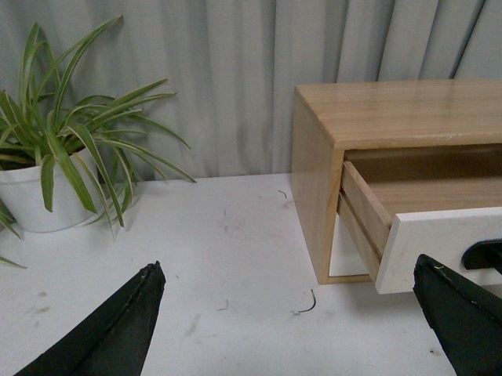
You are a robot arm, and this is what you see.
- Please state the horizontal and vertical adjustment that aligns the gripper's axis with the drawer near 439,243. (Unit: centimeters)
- The gripper should go 12.8 cm right and 7.5 cm down.
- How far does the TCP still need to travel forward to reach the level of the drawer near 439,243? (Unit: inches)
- It's 3.9 in.
